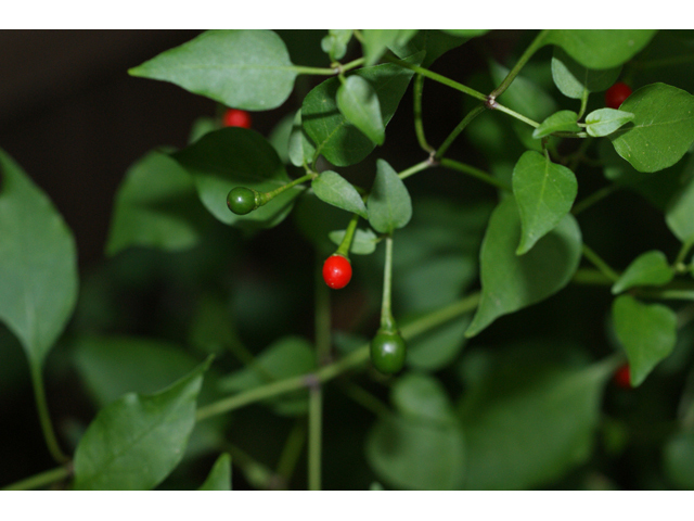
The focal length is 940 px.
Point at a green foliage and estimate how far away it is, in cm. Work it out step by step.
Pixel: (523, 269)
Opposite edges: (465, 334), (569, 215)
Span in pixels = √((569 - 465)² + (334 - 215)²) = 158 px
True span ≈ 3.0 cm
Depth = focal length · true span / span in pixels = 940 · 3.0 / 158 = 17.8 cm
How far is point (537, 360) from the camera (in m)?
0.278
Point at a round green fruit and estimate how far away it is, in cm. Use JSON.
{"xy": [387, 352], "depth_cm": 17.3}
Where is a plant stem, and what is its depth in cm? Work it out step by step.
Pixel: (338, 365)
Opposite edges: (197, 419), (477, 302)
Span in pixels = √((477 - 197)² + (419 - 302)²) = 303 px
True span ≈ 7.8 cm
Depth = focal length · true span / span in pixels = 940 · 7.8 / 303 = 24.2 cm
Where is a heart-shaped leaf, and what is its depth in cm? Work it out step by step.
Pixel: (228, 68)
Opposite edges: (128, 71), (295, 73)
Span in pixels = √((295 - 128)² + (73 - 71)²) = 167 px
True span ≈ 2.8 cm
Depth = focal length · true span / span in pixels = 940 · 2.8 / 167 = 15.8 cm
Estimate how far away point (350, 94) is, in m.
0.146
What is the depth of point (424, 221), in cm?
29.6
